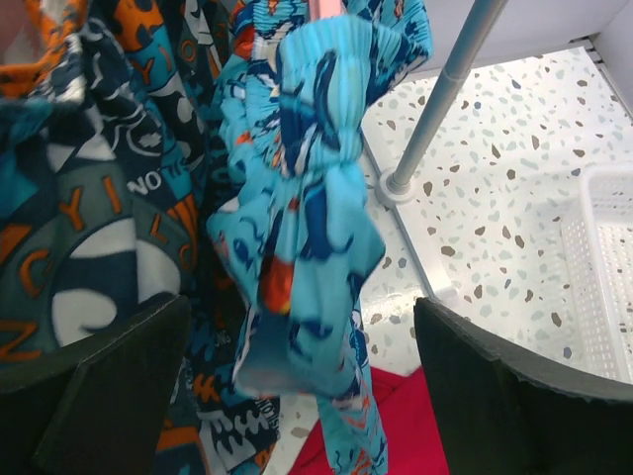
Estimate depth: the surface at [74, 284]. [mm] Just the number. 169
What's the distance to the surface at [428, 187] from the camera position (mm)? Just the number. 595
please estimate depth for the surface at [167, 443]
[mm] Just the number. 238
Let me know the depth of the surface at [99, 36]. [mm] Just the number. 189
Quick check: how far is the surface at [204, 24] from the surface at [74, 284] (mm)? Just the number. 318
